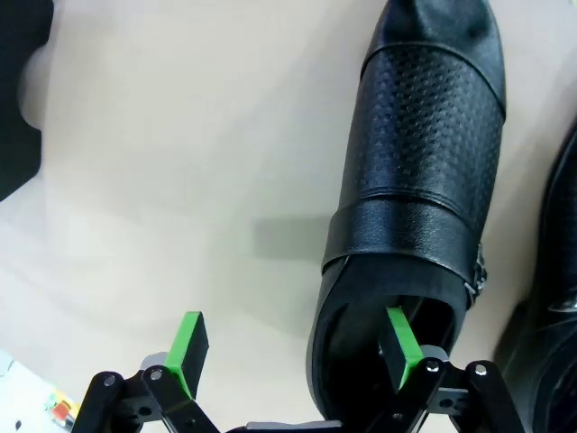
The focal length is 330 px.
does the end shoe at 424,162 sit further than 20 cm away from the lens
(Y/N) N
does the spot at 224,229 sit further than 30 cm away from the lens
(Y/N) N
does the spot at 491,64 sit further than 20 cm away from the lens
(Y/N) N
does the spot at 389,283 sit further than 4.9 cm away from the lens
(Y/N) Y
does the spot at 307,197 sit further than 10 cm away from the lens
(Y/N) Y
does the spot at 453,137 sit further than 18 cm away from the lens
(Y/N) N
